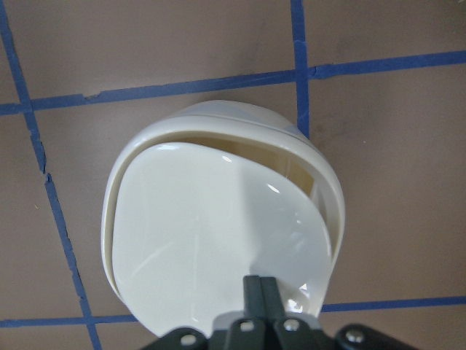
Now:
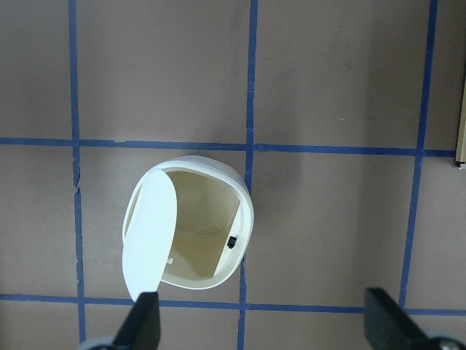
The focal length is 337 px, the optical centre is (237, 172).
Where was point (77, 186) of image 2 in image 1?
[45, 171]
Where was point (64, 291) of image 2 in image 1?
[64, 311]
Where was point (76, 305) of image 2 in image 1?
[84, 326]
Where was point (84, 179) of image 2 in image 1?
[52, 159]
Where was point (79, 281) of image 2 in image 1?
[80, 298]
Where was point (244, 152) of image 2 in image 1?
[293, 84]
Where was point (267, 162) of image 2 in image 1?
[333, 95]
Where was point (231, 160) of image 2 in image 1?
[274, 101]
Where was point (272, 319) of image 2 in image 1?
[355, 321]
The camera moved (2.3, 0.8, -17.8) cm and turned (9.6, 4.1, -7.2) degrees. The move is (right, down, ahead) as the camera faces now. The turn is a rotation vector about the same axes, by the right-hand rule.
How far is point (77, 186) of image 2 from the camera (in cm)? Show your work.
Match in image 1: (45, 171)
Lens distortion: small
Corrected for the turn = (45, 171) rotated by (-9.6, -4.1, 7.2) degrees = (8, 202)
Disparity in x = 8 − 77 = -69 px
Pixels from centre = 8 − 237 = -229 px
Depth = (focal length × move right − pixels from centre × move ahead) ÷ disparity = (337 × 2.3 − (-229) × (-17.8)) ÷ (-69) = (775.1 − 4076.2) ÷ (-69) = -3301.1 ÷ (-69) = 47.8 cm
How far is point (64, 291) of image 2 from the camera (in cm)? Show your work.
Match in image 1: (64, 311)
Lens distortion: small
Corrected for the turn = (64, 311) rotated by (-9.6, -4.1, 7.2) degrees = (-7, 362)
Disparity in x = -7 − 64 = -71 px
Pixels from centre = -7 − 237 = -244 px
Depth = (focal length × move right − pixels from centre × move ahead) ÷ disparity = (337 × 2.3 − (-244) × (-17.8)) ÷ (-71) = (775.1 − 4343.2) ÷ (-71) = -3568.1 ÷ (-71) = 50.3 cm
